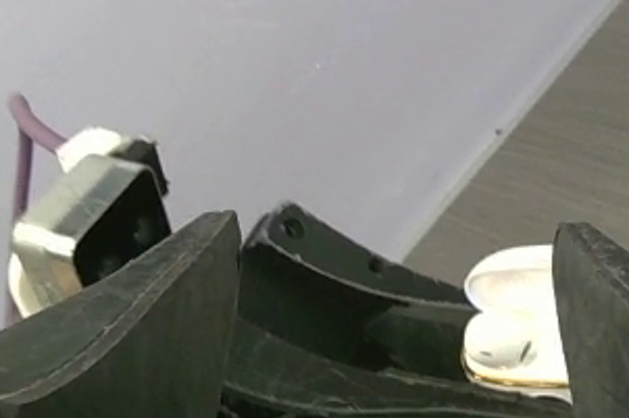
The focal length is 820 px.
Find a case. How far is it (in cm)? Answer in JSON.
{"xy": [517, 321], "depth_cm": 23.3}
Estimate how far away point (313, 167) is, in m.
0.79
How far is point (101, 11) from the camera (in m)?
0.64
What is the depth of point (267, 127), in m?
0.75
